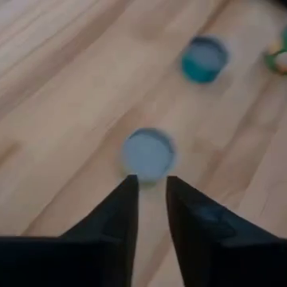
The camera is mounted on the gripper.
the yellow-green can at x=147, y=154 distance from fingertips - 0.194 m
